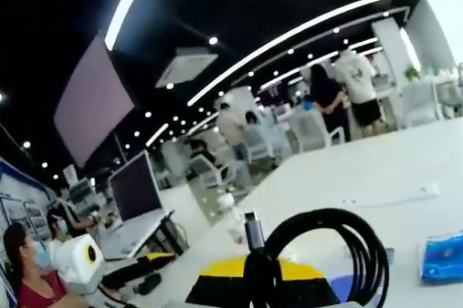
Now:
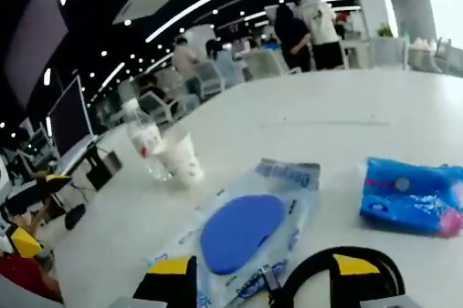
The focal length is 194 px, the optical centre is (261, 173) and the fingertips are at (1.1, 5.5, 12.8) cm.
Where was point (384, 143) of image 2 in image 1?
[436, 216]
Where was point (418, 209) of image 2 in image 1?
[457, 266]
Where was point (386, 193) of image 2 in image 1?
[438, 260]
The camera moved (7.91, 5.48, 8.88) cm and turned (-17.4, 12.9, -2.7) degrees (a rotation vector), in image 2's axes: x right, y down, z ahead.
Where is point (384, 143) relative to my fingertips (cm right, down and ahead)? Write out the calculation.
Same point in image 1: (436, 216)
Lens distortion: too large to triangulate
Estimated depth ~ 26.1 cm
Right of the camera ~ 19.6 cm
Down from the camera ~ -4.9 cm
From the fingertips = (right, down, depth) - fingertips = (19.6, -4.9, 26.1) - (1.1, 5.5, 12.8) = (18.5, -10.4, 13.3) cm
Is that point where the fingertips would close? no
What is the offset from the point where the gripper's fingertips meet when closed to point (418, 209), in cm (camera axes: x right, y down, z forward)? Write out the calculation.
Same point in image 1: (457, 266)
Lens distortion: too large to triangulate
Estimated depth ~ 14.5 cm
Right of the camera ~ 15.8 cm
Down from the camera ~ 3.6 cm
From the fingertips = (right, down, depth) - fingertips = (15.8, 3.6, 14.5) - (1.1, 5.5, 12.8) = (14.7, -1.9, 1.7) cm
Is that point where the fingertips would close? no
